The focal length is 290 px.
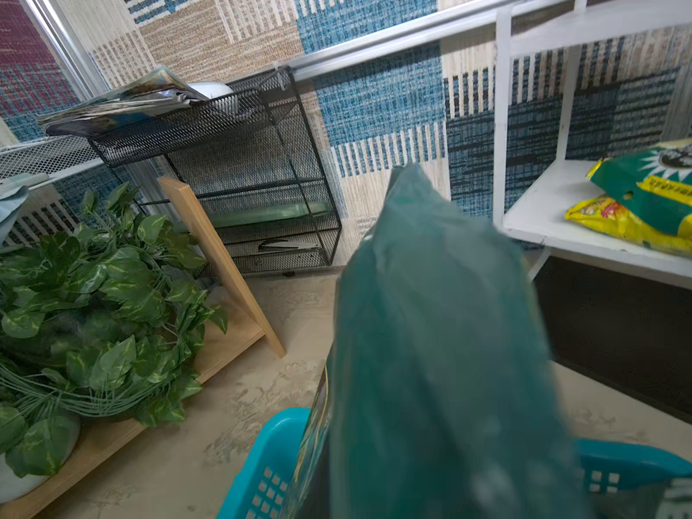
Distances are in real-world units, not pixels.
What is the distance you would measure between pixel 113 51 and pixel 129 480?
66.6cm

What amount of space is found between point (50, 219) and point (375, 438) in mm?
691

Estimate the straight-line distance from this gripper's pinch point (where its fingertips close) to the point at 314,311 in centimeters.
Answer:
51.2

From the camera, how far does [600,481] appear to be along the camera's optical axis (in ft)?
0.735

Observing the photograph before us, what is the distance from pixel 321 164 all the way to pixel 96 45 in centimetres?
45.6

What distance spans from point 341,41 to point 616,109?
1.468ft

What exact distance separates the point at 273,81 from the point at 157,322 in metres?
0.385

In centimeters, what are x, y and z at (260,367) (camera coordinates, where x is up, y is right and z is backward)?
(-17.5, -14.9, -51.5)

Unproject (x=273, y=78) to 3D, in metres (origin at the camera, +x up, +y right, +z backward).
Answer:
(0.278, -0.119, -0.481)

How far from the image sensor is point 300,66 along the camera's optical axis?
471 millimetres

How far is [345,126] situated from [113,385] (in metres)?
0.496

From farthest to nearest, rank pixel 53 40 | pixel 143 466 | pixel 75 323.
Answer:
pixel 53 40, pixel 143 466, pixel 75 323

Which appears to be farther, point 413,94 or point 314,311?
point 314,311

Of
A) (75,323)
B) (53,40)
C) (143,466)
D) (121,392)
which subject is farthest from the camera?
(53,40)

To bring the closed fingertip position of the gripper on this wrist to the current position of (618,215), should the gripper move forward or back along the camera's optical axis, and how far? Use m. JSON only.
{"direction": "forward", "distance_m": 0.167}

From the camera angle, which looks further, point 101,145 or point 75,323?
point 101,145

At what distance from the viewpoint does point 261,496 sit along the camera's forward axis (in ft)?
0.891

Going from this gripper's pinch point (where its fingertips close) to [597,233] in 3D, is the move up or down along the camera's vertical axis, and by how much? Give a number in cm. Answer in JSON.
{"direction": "up", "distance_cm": 7.4}

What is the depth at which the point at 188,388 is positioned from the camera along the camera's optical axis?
1.333ft

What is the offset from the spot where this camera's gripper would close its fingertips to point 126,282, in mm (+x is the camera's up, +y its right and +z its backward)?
(26, -254, -246)

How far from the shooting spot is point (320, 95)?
0.523 meters

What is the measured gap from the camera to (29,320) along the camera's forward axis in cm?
30.0

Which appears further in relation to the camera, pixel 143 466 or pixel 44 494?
pixel 143 466

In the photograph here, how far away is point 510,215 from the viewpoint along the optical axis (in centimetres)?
35.8

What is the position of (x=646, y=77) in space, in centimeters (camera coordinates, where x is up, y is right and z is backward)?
(25.1, 44.5, -41.6)

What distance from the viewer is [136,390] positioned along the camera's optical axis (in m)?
0.357

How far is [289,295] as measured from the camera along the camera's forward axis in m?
0.667
